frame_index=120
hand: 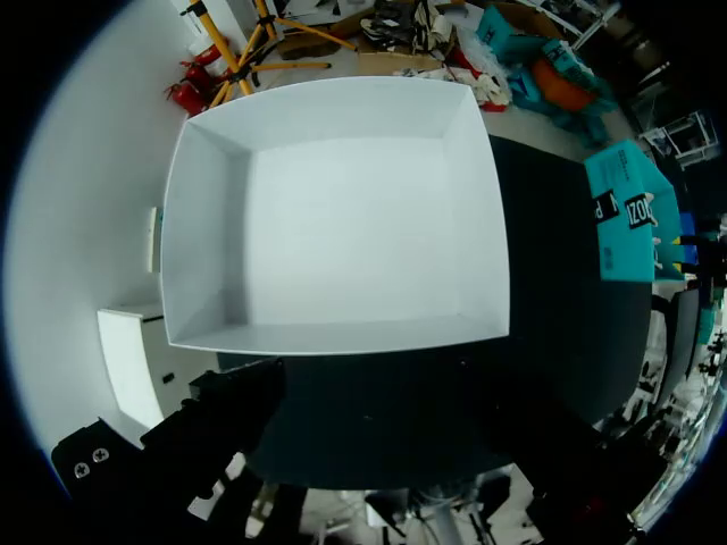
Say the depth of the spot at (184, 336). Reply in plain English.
Roughly 9.1 inches.
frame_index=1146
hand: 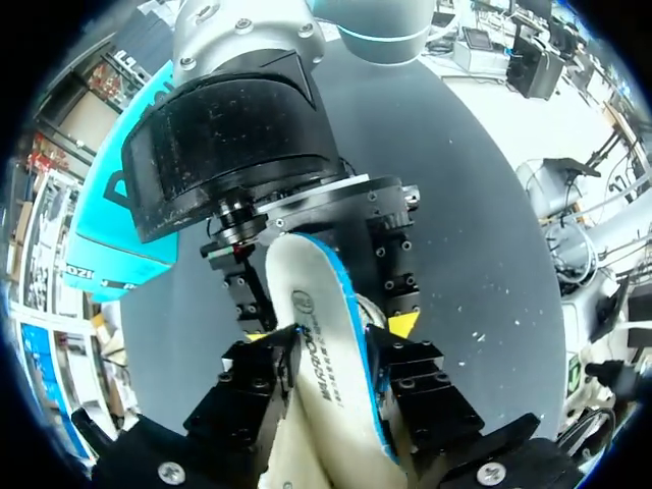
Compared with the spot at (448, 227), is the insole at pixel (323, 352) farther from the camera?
No.
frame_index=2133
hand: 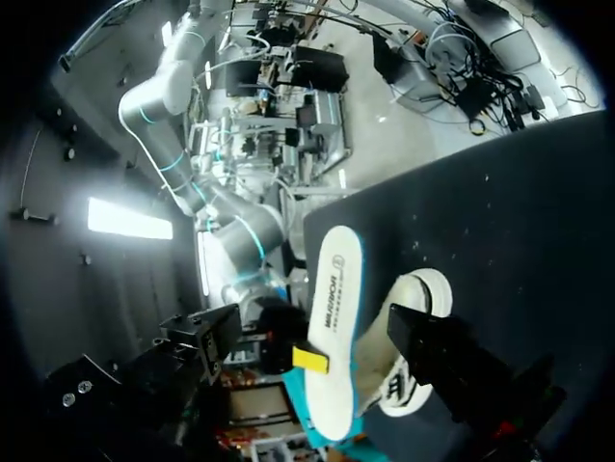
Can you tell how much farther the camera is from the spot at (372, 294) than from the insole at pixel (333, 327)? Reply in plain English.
I'd say 7.7 inches.
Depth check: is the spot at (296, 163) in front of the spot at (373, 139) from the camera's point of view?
No.
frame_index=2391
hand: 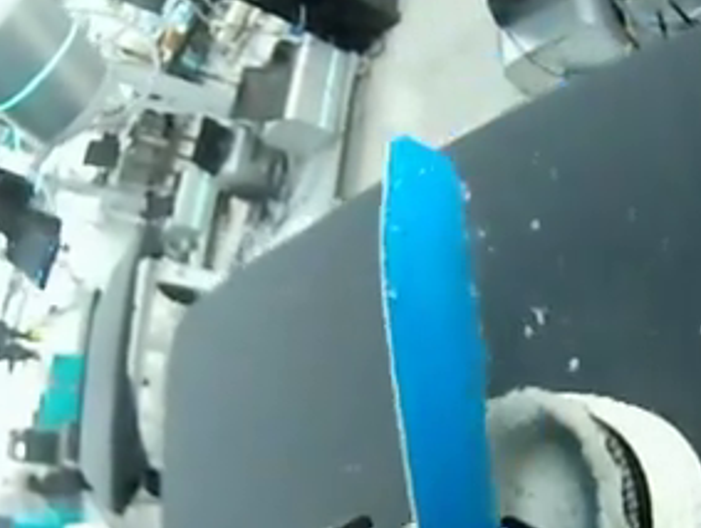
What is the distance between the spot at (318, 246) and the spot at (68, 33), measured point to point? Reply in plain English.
That's roughly 11.6 inches.
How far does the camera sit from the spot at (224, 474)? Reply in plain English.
Somewhere near 16.3 inches.
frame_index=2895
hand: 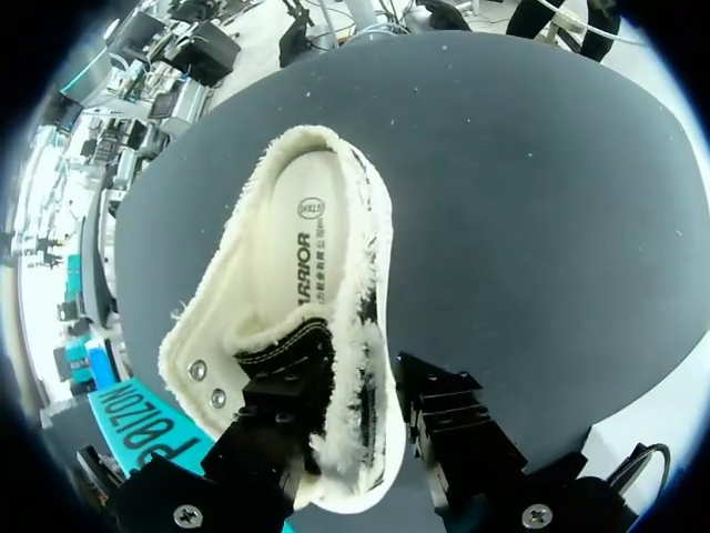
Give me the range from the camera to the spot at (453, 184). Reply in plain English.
Close to 5.0 inches.
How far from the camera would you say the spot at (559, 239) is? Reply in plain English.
Close to 4.3 inches.
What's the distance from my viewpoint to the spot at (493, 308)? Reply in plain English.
Roughly 4.9 inches.
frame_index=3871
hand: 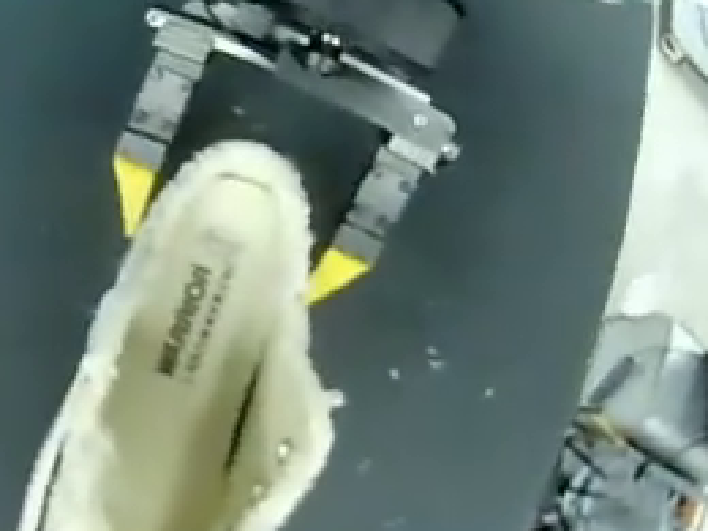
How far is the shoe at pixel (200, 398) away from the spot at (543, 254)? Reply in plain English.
About 8.8 inches apart.
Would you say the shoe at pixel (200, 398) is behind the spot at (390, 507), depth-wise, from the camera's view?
No.
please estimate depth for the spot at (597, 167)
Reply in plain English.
Looks like 14.9 inches.
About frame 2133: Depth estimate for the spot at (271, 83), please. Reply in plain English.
66.6 inches, roughly.
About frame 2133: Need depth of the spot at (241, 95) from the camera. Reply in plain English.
The depth is 71.9 inches.
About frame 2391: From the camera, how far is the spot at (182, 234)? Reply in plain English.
Maybe 124.6 inches.
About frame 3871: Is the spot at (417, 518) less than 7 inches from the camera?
No.
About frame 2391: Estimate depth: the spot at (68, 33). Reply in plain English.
It's roughly 14.6 inches from the lens.
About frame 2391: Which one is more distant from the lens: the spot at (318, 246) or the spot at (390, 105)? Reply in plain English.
The spot at (390, 105) lies farther out.
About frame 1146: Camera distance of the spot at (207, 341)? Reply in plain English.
I'd estimate 7.6 inches.
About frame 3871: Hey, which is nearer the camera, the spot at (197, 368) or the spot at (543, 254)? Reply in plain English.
The spot at (197, 368) is nearer the lens.
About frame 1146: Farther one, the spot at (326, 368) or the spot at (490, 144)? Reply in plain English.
The spot at (490, 144) lies farther out.
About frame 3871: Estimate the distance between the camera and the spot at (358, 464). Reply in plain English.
Approximately 11.3 inches.
